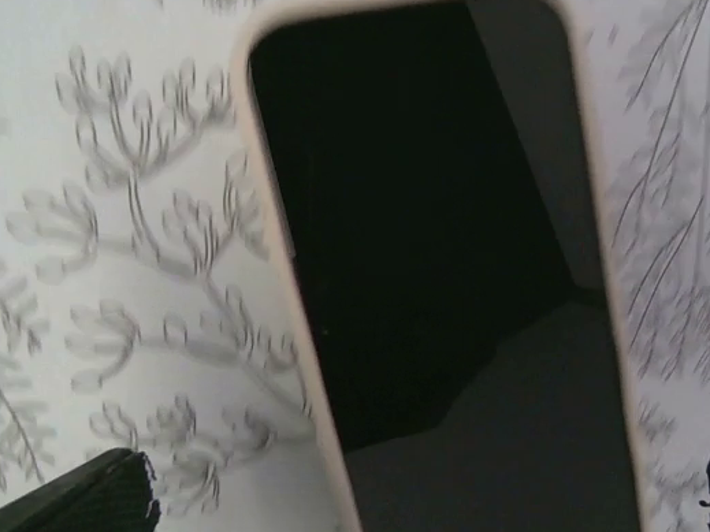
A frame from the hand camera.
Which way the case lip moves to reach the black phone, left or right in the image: right.
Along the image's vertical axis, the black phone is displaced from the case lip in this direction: down.
